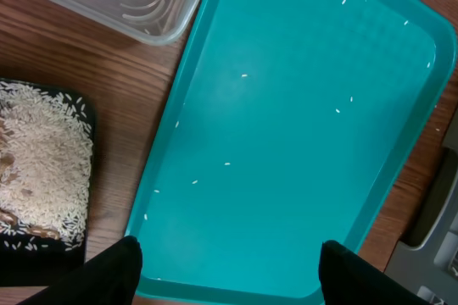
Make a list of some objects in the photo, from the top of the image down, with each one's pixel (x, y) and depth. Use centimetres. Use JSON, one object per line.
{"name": "clear plastic container", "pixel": [153, 22], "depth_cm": 24.6}
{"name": "teal plastic tray", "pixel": [286, 128], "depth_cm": 30.9}

